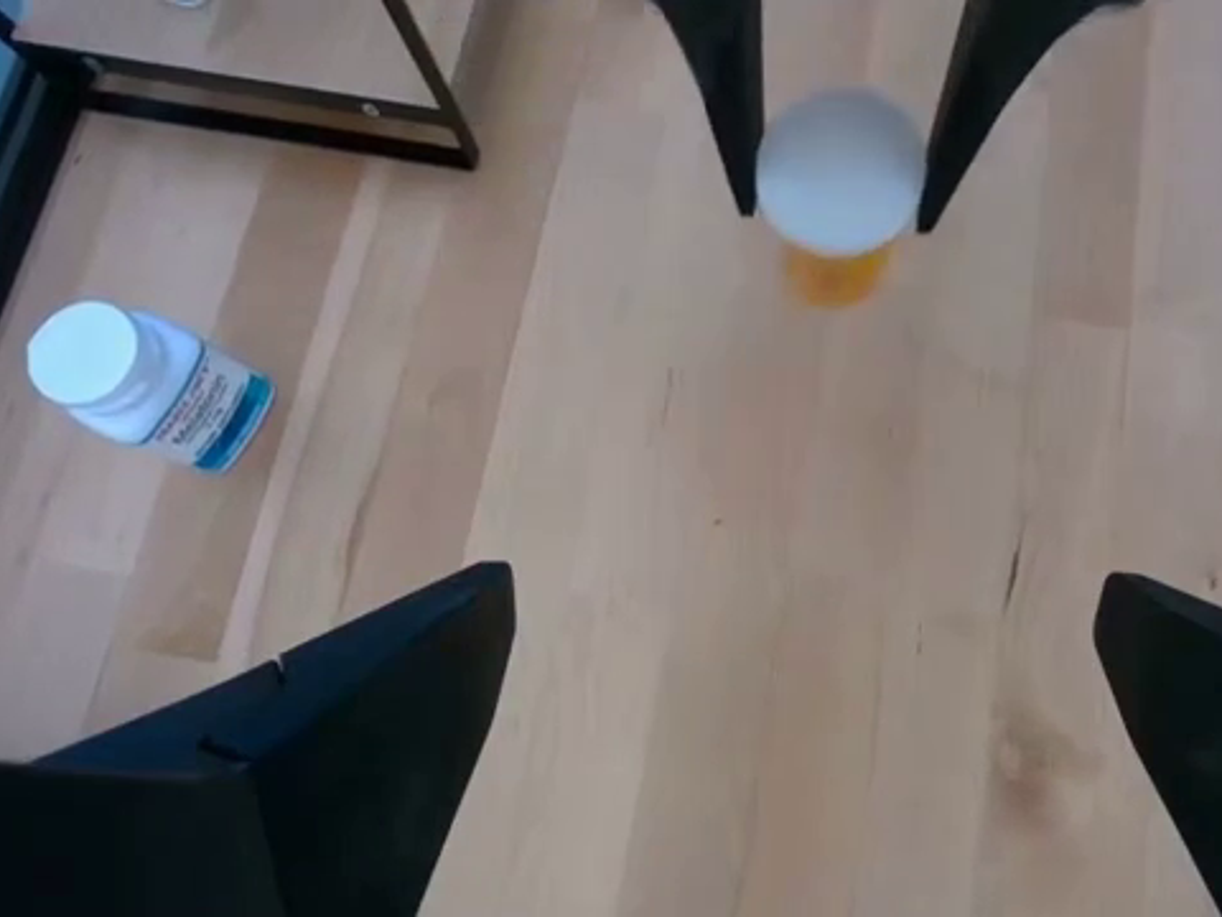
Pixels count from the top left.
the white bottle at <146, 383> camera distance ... 12 inches.
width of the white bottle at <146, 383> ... 2 inches.
